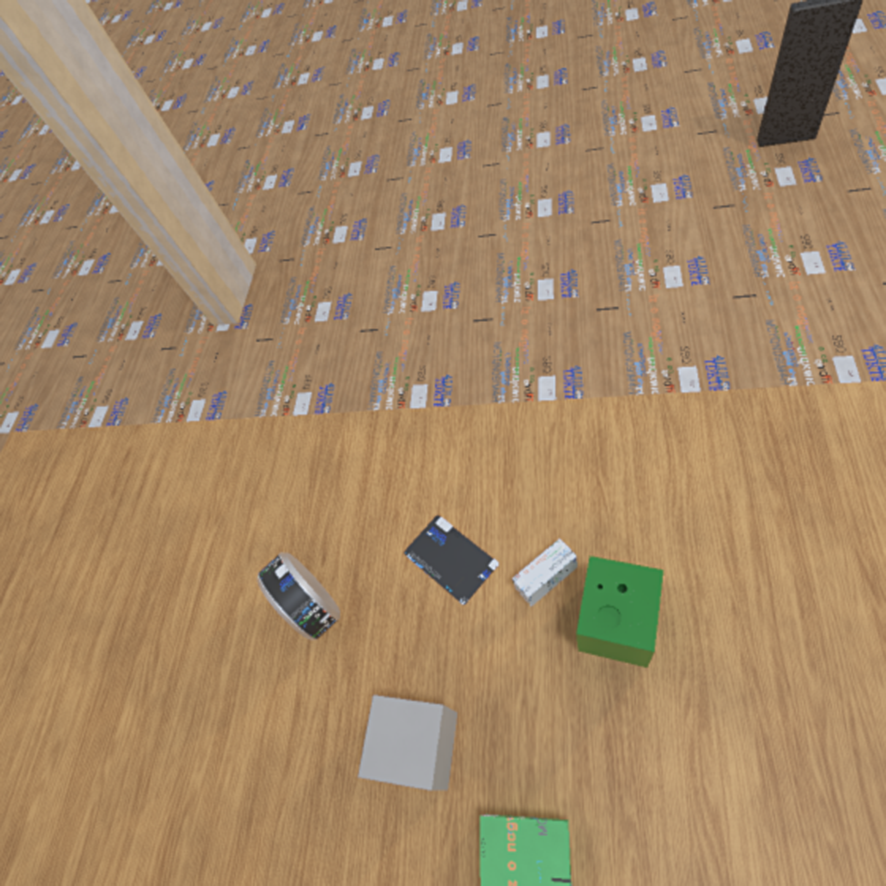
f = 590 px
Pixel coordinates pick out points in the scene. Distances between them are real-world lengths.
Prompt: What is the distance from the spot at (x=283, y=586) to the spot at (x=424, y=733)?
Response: 174 mm

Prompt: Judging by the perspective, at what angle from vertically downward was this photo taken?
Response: 32°

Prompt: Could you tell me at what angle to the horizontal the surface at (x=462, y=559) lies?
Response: 0°

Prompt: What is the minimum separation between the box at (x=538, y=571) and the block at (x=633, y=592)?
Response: 17 mm

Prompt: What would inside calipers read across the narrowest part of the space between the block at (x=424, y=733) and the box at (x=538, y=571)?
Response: 114 mm

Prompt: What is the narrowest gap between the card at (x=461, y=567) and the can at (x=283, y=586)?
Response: 83 mm

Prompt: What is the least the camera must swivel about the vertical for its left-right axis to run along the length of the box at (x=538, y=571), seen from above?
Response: 37°

